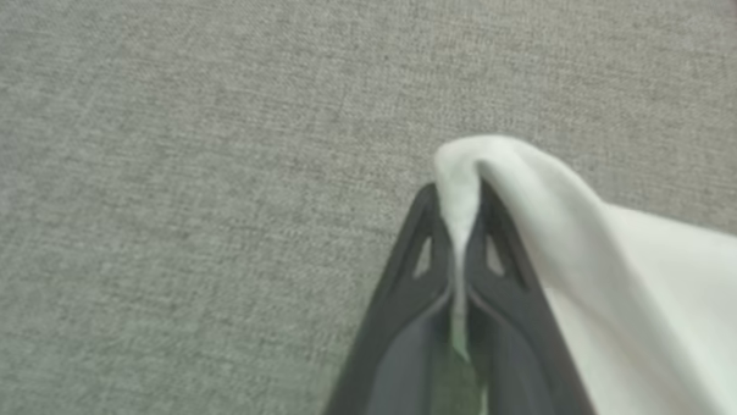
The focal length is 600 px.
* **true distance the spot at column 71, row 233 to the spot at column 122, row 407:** 0.035 m
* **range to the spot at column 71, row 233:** 0.117 m
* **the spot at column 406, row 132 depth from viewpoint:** 0.130 m
